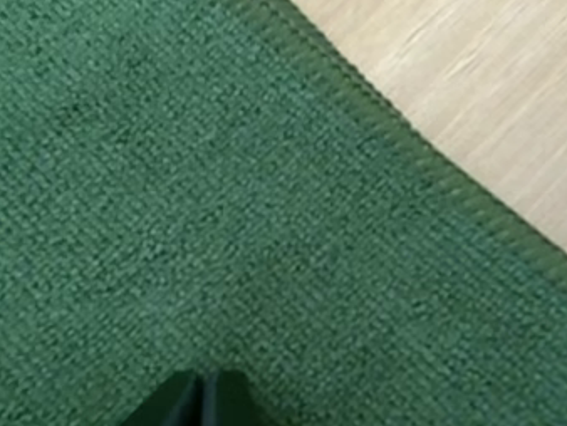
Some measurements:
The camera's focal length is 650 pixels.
Q: Along the viewing direction, how far away is point (168, 56)? (Unit: centimetres) Just the number.
A: 12.7
Q: Find out if point (79, 94) is farther than 7.7 centimeters from the camera
A: Yes.
Q: What depth would a depth sensor at the camera report for point (294, 109)? (Unit: centimetres) Just the number.
A: 12.6
Q: What is the depth value of point (529, 111)? (Unit: centimetres) Just the number.
A: 13.8
Q: camera to point (530, 369) distance pls
(Unit: centimetres) Just the number.
A: 11.6
Q: Report the depth value at point (495, 388). (Unit: centimetres) Just the number.
A: 11.4
